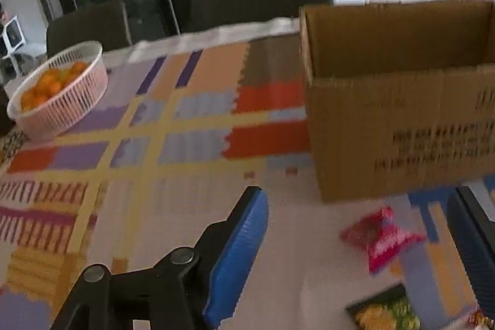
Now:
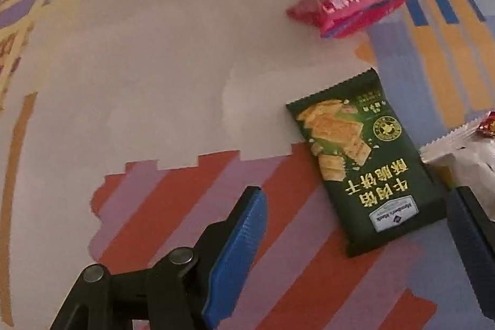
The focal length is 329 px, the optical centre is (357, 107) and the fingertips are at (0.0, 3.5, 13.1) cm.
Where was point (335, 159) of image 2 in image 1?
out of view
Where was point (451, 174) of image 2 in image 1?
out of view
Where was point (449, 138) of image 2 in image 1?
[450, 327]
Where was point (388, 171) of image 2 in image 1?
out of view
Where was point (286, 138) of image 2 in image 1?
[347, 328]
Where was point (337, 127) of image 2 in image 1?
[380, 324]
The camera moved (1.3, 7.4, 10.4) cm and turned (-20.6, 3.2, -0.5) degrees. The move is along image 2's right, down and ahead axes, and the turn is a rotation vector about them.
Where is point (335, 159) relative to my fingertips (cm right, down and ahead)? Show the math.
Same point in image 1: out of view, so can't triangulate
Depth ≈ 15.1 cm
Right of the camera = (x − centre x) × depth ÷ focal length = (335 − 357) × 15.1 ÷ 329 = -1.0 cm
Down from the camera = (y − centre y) × depth ÷ focal length = (159 − 107) × 15.1 ÷ 329 = 2.4 cm
Offset = (right, down, depth) − fingertips = (-1.0, 2.4, 15.1) − (0.0, 3.5, 13.1) = (-1.0, -1.1, 2.0) cm
Is that point where the fingertips would close? no
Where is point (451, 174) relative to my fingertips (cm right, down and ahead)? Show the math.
Same point in image 1: out of view, so can't triangulate
Depth ≈ 14.3 cm
Right of the camera ≈ 4.3 cm
Down from the camera ≈ 3.0 cm
Offset = (right, down, depth) − fingertips = (4.3, 3.0, 14.3) − (0.0, 3.5, 13.1) = (4.3, -0.5, 1.2) cm
Is that point where the fingertips would close? maybe
